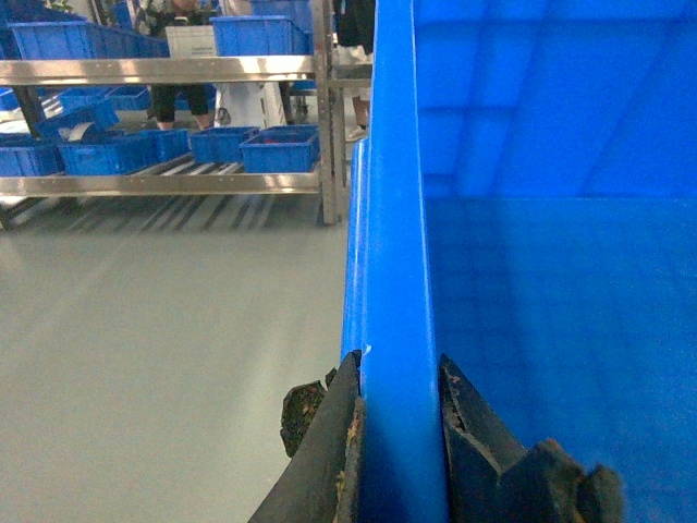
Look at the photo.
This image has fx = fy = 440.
What depth would a depth sensor at the camera report for the surface at x=514, y=356?
1: 10.2 inches 2: 5.3 inches
1
Which one is less deep in the scene, the surface at x=569, y=423 or the surface at x=575, y=257?
1: the surface at x=569, y=423 2: the surface at x=575, y=257
1
What's the camera depth reading for the surface at x=608, y=153?
1: 11.3 inches 2: 5.7 inches 3: 22.7 inches 4: 45.5 inches
1
Could you estimate how far the surface at x=624, y=344 is from the camera?
1: 5.0 inches 2: 10.2 inches 3: 20.8 inches 4: 42.2 inches
2
